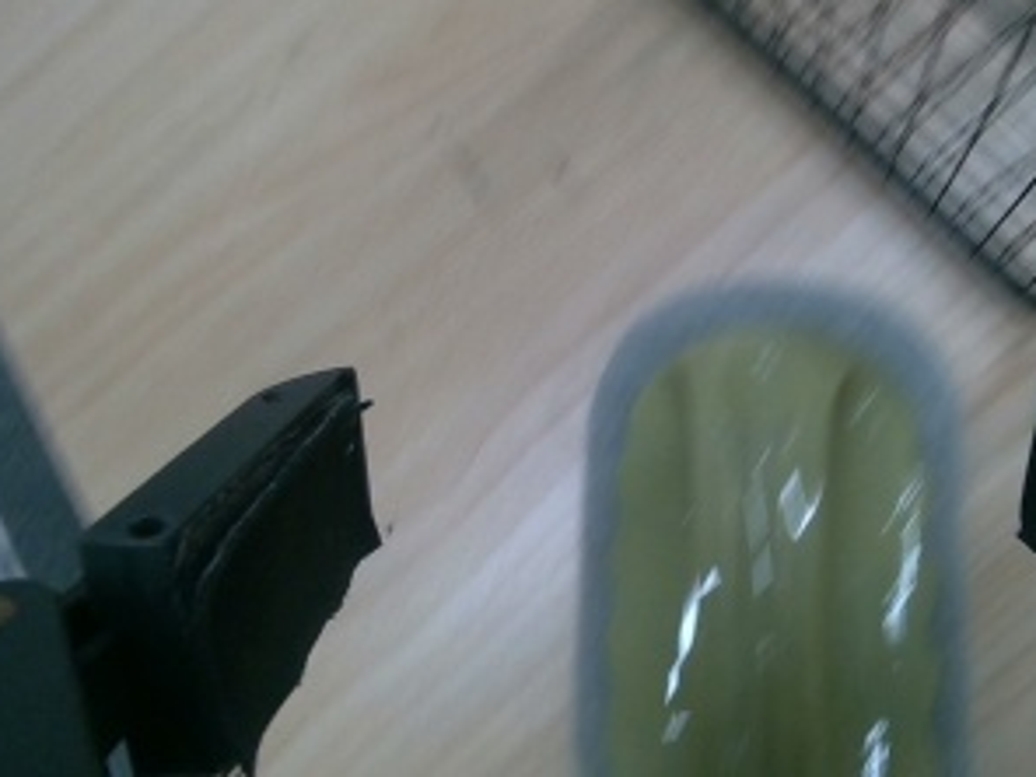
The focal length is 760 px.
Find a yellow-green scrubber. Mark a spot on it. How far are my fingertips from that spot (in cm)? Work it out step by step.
Where the fingertips would meet: pixel (677, 407), depth ≈ 11.4 cm
Yellow-green scrubber: pixel (775, 533), depth ≈ 14.0 cm
Ahead = object depth − fingertip depth = 14.0 − 11.4 = 2.6 cm
Right of the fingertips ≈ 2.0 cm
Down from the fingertips ≈ 2.5 cm
Total distance = √(ahead² + right² + down²) = √(2.6² + 2.0² + 2.5²) = 4.1 cm
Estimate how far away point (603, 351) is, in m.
0.193
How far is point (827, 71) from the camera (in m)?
0.194
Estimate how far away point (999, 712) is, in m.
0.156
